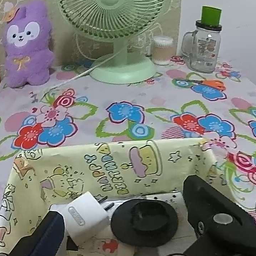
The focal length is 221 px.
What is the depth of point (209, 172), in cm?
20.2
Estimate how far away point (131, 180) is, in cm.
23.9
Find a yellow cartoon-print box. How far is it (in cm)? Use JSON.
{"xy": [122, 168], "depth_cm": 22.7}
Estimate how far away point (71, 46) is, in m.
0.558
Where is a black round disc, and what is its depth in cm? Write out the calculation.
Pixel: (144, 223)
Edge pixels: (109, 223), (178, 223)
Span in the image = 178 - 109 = 69 px
Physical span ≈ 7.2 cm
Depth = focal length × physical span / span in the image = 221 × 7.2 / 69 = 23.1 cm
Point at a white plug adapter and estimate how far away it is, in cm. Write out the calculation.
Pixel: (84, 216)
Edge pixels: (71, 201), (95, 234)
Span in the image = √((95 - 71)² + (234 - 201)²) = 41 px
Physical span ≈ 4.3 cm
Depth = focal length × physical span / span in the image = 221 × 4.3 / 41 = 23.2 cm
